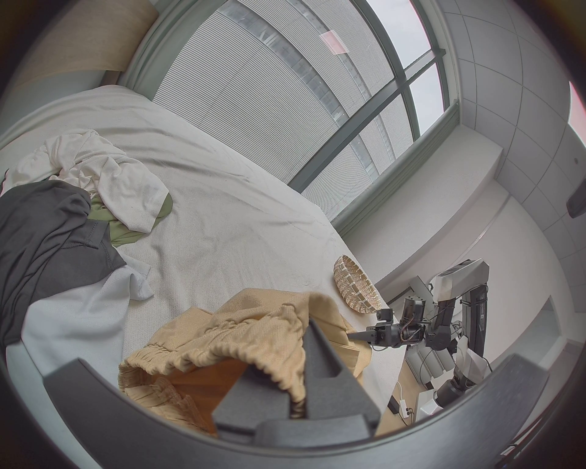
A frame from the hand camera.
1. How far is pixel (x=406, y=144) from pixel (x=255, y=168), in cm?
It comes to 188.7 cm.
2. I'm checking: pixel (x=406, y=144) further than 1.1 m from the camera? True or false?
True.
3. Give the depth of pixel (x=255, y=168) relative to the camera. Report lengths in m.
Maybe 0.994 m.
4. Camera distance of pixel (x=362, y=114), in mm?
Roughly 1151 mm from the viewpoint.
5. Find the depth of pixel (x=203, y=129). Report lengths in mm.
Roughly 880 mm.
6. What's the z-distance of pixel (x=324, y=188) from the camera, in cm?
It's 158.9 cm away.
